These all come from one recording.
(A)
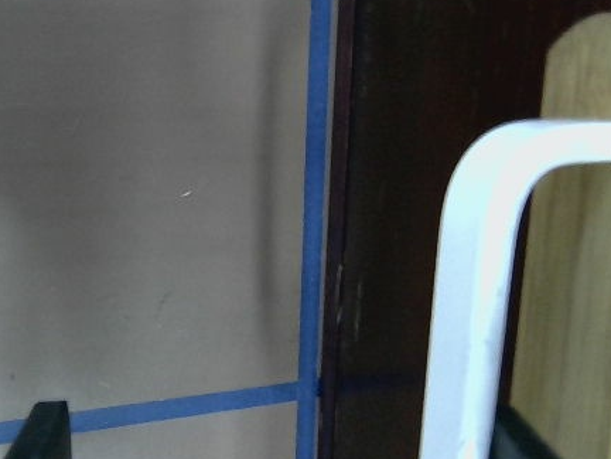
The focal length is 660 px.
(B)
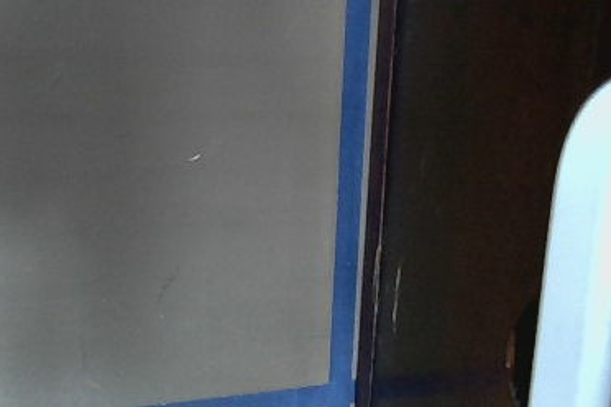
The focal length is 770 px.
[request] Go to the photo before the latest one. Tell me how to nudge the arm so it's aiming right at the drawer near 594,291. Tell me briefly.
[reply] 7.9 centimetres right and 1.9 centimetres up, roughly.
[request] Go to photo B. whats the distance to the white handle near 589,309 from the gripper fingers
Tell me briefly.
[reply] Estimated at 5.3 centimetres.
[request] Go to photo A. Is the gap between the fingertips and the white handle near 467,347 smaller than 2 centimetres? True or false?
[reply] false
